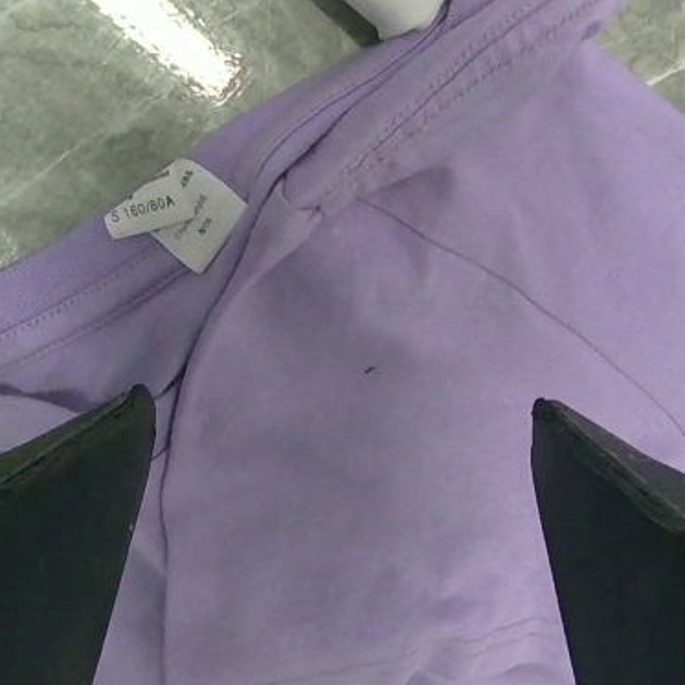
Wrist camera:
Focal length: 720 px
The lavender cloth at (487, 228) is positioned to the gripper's right.
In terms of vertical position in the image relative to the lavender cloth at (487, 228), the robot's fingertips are further down.
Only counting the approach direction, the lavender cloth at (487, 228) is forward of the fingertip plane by 0.091 m.
